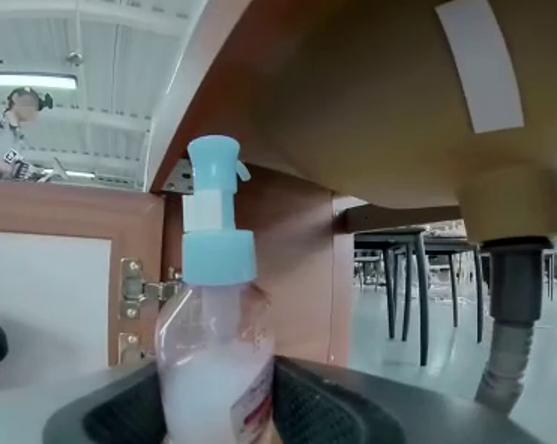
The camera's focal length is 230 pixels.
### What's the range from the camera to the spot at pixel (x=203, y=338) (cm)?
roughly 6.8cm

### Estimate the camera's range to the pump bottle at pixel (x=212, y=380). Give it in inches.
roughly 2.5in

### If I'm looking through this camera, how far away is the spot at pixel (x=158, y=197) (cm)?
roughly 21.9cm

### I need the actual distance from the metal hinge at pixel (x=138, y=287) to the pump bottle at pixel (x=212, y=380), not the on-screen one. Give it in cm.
roughly 17.4cm

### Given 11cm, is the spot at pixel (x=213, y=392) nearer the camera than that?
yes

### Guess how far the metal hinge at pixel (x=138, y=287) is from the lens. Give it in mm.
roughly 191mm

